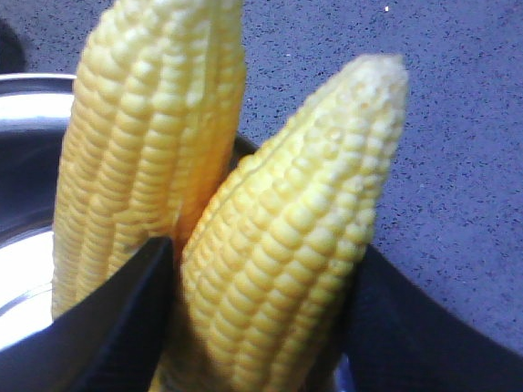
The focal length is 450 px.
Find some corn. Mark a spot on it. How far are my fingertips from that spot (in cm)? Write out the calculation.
Where the fingertips would meet: pixel (261, 271), depth ≈ 12.0 cm
Corn: pixel (281, 237), depth ≈ 9.3 cm
Forward = object depth - fingertip depth = 9.3 - 12.0 = -2.7 cm
Right of the fingertips ≈ 0.4 cm
Down from the fingertips ≈ -1.4 cm
Straight-line distance = √(forward² + right² + down²) = √((-2.7)² + 0.4² + (-1.4)²) = 3.1 cm
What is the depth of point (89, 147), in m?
0.10
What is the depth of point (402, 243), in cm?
29.0
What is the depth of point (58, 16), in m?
0.38
